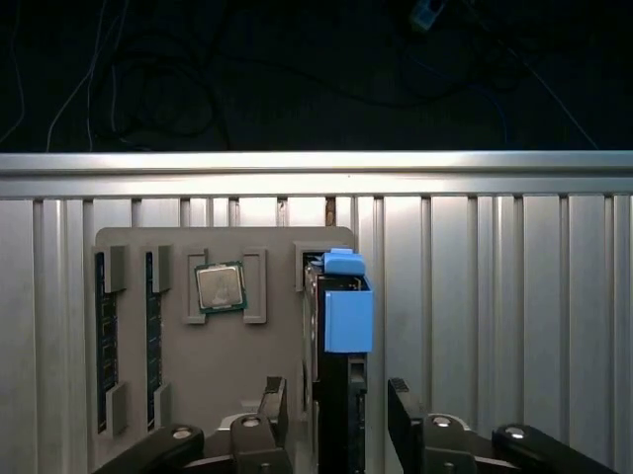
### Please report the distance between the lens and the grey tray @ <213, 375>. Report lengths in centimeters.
31.5 cm, roughly.

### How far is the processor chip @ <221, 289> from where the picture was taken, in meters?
The depth is 0.302 m.

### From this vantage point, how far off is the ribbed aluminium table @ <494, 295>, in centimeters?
I'd say 33.0 cm.

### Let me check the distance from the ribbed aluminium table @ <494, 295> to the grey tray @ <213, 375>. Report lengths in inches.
I get 9.6 in.

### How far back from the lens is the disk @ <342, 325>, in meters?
0.165 m.

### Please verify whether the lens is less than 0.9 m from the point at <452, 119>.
No

